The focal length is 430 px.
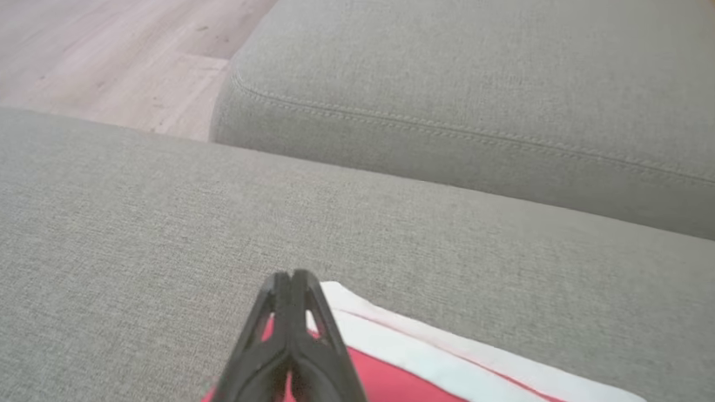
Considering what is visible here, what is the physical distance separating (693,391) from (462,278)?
0.337 ft

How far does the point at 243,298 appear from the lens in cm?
19.2

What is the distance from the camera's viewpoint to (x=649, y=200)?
0.39 m

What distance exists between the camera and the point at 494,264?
230 mm

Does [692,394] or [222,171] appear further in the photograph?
[222,171]

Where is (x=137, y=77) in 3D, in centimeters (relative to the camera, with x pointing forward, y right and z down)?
(104.6, -55.3, -31.7)

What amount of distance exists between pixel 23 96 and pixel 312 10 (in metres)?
0.89

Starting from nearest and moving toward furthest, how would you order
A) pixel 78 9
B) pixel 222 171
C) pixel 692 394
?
pixel 692 394
pixel 222 171
pixel 78 9

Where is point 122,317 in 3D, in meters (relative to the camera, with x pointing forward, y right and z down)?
(0.176, -0.106, 0.052)

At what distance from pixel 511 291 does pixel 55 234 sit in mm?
238

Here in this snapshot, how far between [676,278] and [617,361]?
0.08 m

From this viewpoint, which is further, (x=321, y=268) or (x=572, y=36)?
(x=572, y=36)

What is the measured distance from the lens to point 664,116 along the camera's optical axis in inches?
15.91

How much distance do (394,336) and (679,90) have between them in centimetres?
40.5

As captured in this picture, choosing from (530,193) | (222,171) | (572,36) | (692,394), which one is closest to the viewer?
(692,394)

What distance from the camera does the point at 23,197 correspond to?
0.23 m

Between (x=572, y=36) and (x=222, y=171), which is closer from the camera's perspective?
(x=222, y=171)

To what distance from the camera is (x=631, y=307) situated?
0.726ft

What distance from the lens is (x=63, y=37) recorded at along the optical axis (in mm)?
1168

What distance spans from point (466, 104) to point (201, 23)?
3.656 feet

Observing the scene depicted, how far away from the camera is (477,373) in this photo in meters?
0.15

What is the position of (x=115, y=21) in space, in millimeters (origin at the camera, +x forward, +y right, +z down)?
(1254, -728, -548)

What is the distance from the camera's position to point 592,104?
406mm
